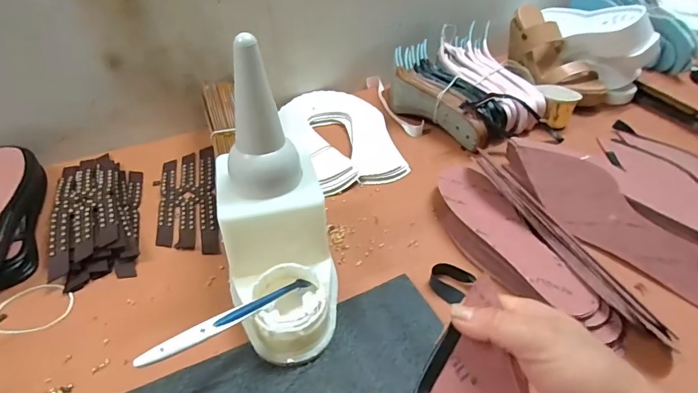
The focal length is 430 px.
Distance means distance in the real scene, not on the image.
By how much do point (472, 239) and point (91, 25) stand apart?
0.545 metres

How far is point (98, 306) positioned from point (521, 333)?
406 millimetres

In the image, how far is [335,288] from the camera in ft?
1.434

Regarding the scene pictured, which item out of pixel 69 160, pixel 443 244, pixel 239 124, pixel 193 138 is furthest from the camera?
pixel 193 138

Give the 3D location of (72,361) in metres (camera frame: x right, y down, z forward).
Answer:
(-0.257, 0.154, 0.396)

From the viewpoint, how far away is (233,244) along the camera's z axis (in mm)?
397

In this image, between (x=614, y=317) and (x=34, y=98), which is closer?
(x=614, y=317)

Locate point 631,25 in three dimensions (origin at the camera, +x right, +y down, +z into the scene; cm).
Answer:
(44.9, -27.3, 67.6)

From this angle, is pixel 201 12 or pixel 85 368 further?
pixel 201 12

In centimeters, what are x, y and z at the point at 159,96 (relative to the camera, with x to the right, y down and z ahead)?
(-27.7, -14.6, 62.1)

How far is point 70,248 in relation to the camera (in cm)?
46.7

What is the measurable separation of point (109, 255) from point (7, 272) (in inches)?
3.77

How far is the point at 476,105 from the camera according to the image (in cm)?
63.5

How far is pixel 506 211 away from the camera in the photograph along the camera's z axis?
19.43 inches

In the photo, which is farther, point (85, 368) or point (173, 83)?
point (173, 83)

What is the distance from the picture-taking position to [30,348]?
1.324 ft

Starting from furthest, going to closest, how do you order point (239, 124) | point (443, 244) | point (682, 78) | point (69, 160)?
point (682, 78), point (69, 160), point (443, 244), point (239, 124)

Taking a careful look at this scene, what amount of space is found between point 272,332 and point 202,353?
3.26 inches

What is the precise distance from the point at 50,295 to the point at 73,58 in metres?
0.305

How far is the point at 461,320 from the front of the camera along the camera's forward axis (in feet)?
0.854

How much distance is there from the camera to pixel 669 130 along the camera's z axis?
2.284ft

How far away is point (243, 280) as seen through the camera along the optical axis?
414mm

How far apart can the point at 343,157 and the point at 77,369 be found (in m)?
0.387
